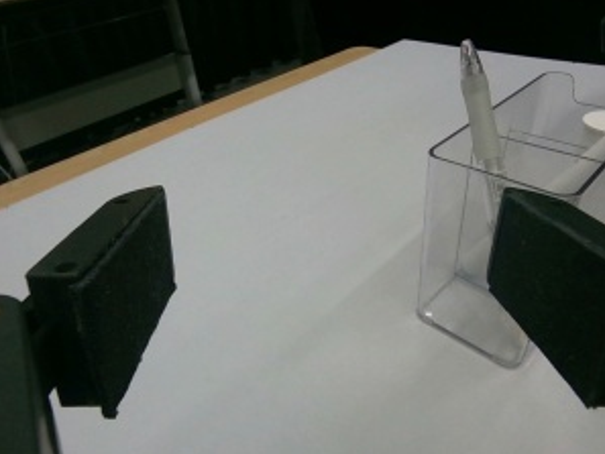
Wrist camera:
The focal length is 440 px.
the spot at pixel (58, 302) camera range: 6.9 centimeters
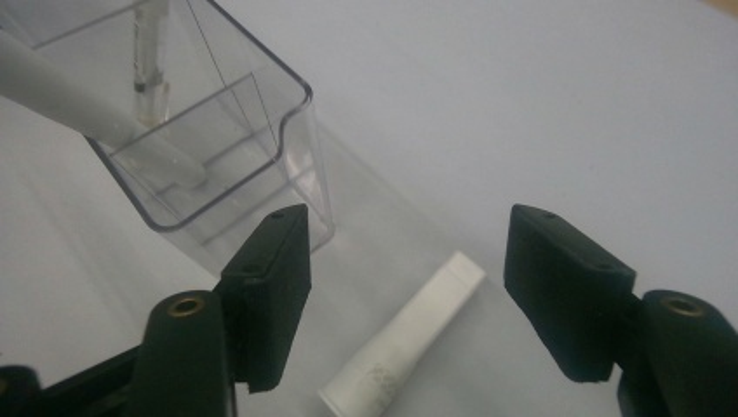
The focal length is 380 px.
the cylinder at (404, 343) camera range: 15.7 centimeters
